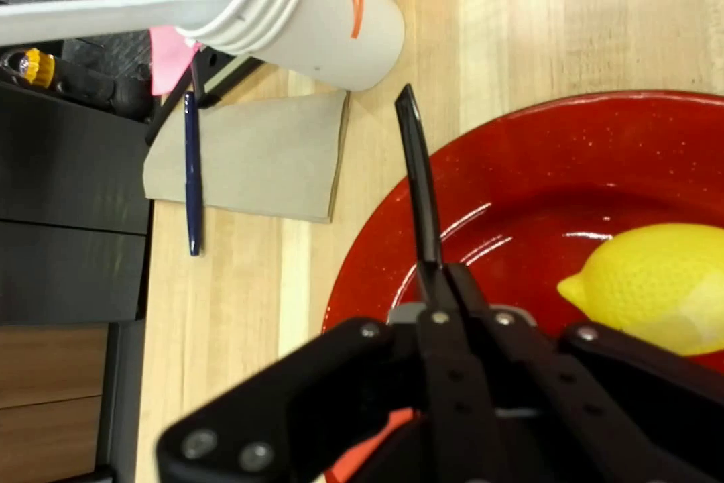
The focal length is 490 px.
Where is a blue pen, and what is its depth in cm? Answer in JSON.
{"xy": [191, 109], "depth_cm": 41.2}
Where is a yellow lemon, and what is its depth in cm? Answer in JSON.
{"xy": [680, 282], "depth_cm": 16.3}
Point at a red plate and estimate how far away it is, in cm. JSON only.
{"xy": [599, 165], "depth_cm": 20.1}
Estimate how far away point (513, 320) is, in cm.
12.6
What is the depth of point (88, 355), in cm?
225.0
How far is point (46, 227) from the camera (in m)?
2.057
